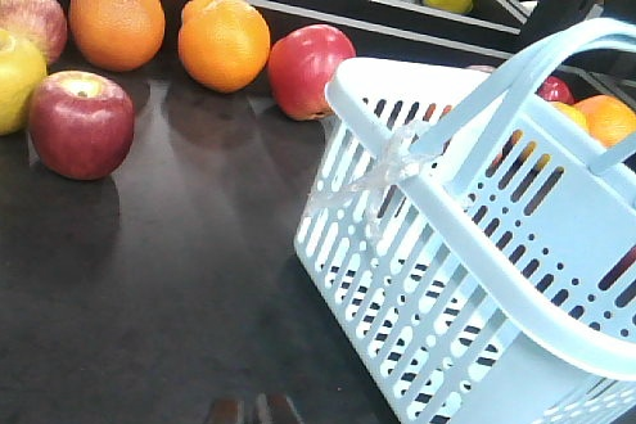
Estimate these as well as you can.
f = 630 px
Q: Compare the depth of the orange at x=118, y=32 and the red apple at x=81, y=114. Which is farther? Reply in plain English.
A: As for the orange at x=118, y=32 and the red apple at x=81, y=114, the farther away is the orange.
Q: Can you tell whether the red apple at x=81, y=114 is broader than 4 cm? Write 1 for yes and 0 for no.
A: 1
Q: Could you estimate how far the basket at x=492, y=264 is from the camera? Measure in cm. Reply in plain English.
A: The camera sees the basket at x=492, y=264 at a depth of 30.7 cm.
